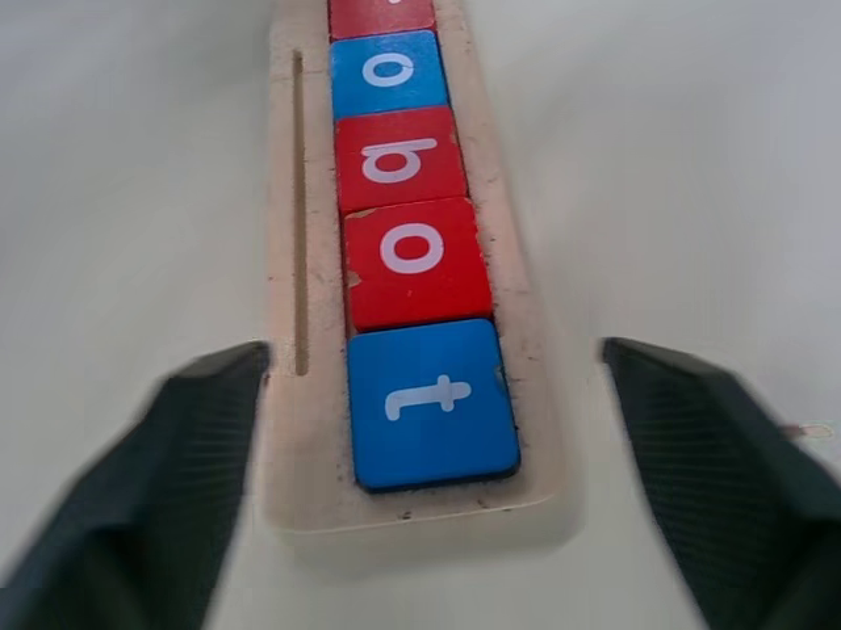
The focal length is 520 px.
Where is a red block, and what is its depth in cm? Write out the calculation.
Position in the image: (415, 263)
Endpoints: (348, 272), (482, 256)
Size in the image = √((482 − 348)² + (272 − 256)²) = 135 px
True size ≈ 3.0 cm
Distance from the camera = focal length × true size ÷ size in the image = 520 × 3.0 ÷ 135 = 11.6 cm
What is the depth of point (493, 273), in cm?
12.1
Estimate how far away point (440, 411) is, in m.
0.100
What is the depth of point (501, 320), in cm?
11.5
